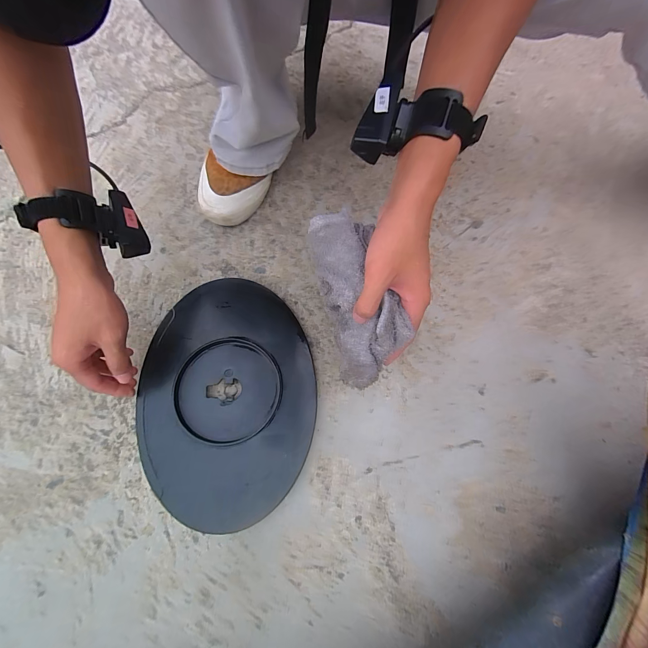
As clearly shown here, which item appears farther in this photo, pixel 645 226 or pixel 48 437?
pixel 645 226

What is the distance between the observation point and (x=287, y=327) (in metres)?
0.412

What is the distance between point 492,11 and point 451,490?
0.459 m

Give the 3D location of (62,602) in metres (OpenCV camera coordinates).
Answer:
(-0.288, 0.307, 0.327)

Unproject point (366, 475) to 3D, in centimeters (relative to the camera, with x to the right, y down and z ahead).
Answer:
(5.3, 18.7, 36.6)

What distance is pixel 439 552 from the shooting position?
0.340 m

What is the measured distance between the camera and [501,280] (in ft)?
1.467

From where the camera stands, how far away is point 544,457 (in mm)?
370

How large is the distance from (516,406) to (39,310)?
2.225ft

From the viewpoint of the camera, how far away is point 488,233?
472 mm

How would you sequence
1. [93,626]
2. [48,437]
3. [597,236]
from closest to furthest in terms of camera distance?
[93,626] < [48,437] < [597,236]

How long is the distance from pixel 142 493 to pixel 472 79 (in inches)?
21.11

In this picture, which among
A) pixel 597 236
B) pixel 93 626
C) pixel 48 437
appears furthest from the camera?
pixel 597 236

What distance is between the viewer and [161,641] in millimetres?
312

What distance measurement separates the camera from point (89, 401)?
0.393 meters

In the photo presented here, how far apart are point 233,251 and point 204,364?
181 millimetres

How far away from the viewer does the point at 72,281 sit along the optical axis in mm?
281

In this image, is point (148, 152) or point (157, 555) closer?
point (157, 555)

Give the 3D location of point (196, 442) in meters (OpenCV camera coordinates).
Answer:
(-0.152, 0.141, 0.354)

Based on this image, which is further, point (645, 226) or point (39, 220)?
point (645, 226)

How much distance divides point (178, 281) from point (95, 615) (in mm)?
401

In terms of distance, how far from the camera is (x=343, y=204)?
0.493 m

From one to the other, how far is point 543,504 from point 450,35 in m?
0.485
